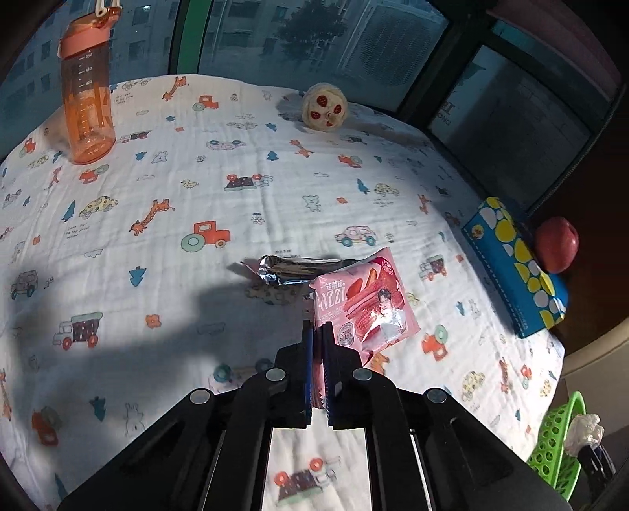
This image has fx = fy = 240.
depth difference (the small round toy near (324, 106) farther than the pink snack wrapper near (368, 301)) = 6.2 inches
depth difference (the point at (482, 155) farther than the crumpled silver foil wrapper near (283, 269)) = 19.0 inches
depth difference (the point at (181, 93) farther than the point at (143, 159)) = 2.0 inches
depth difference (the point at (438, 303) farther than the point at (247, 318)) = 2.8 inches
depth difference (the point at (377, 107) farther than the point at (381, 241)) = 11.0 inches
